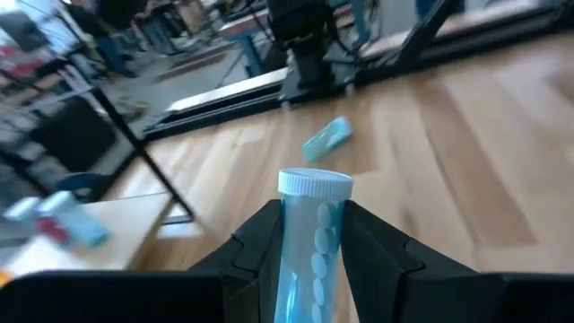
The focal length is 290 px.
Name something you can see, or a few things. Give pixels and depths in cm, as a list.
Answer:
- blue bottle (309, 242): 9.7 cm

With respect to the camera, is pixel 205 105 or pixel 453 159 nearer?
pixel 453 159

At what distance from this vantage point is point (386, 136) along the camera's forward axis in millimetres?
341

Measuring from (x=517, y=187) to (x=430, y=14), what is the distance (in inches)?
10.55

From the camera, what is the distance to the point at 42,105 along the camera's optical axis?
9.913 ft

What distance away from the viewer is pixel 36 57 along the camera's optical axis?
10.690 ft

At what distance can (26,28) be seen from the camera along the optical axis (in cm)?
322.4

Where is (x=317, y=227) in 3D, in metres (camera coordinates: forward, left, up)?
(0.096, -0.010, -0.021)

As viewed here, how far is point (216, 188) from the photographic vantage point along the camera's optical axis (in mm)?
386

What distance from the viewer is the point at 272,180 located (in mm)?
355

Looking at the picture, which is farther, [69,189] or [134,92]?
[134,92]

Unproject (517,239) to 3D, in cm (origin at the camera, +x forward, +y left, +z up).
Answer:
(20.3, -16.1, -5.3)

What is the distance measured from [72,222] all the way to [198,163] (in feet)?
0.644

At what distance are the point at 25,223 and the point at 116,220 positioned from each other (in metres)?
0.081

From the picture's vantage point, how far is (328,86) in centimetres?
45.4

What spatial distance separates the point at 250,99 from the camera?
56.6 cm

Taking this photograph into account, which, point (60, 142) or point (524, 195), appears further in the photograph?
point (60, 142)

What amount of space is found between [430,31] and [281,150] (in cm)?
26.1
